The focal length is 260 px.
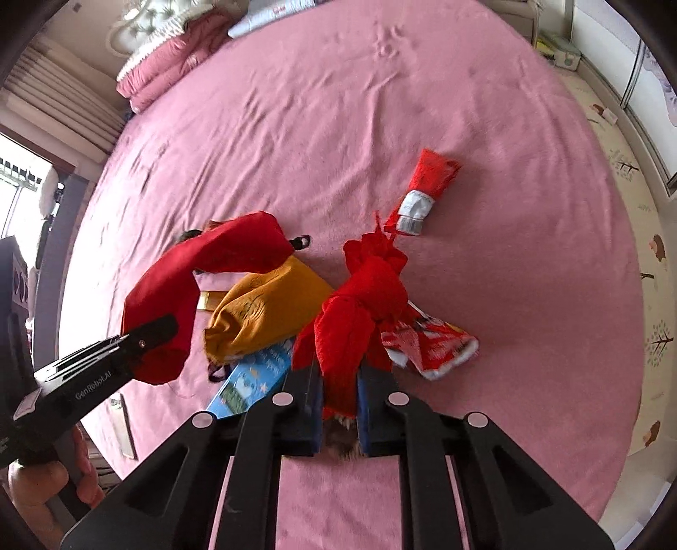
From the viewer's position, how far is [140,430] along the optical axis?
1.130 feet

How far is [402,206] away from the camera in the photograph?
0.236 m

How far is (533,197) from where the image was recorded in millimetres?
209

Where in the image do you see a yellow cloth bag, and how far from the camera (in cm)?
[267,305], 21.5 cm

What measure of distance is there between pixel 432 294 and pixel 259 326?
0.158 m

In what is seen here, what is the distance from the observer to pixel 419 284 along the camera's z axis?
0.777ft

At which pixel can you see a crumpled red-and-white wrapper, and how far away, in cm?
[432, 343], 20.1 cm

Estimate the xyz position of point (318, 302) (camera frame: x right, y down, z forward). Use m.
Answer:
(-0.016, 0.015, 0.220)

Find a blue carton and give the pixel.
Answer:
(254, 377)

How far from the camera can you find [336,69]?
1.179 ft

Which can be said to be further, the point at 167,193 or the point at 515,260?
the point at 167,193

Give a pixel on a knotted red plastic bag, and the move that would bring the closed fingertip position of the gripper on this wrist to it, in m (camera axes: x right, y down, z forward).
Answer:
(364, 305), offset (0.014, -0.025, 0.010)

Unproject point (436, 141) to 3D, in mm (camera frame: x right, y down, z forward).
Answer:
(118, -170, 258)

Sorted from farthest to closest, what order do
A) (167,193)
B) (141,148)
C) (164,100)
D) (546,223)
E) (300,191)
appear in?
(164,100) > (141,148) > (167,193) > (300,191) > (546,223)

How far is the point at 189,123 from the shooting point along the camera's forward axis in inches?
20.45

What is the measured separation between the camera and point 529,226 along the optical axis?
0.681 feet

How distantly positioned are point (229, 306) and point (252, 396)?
3.53 inches

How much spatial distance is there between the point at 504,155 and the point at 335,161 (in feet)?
0.683

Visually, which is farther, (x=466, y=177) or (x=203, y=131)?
(x=203, y=131)

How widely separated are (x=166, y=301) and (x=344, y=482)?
0.238 m

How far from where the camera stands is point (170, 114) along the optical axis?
25.25 inches

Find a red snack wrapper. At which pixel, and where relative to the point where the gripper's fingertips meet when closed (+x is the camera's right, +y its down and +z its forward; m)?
(427, 186), offset (0.087, -0.132, 0.101)
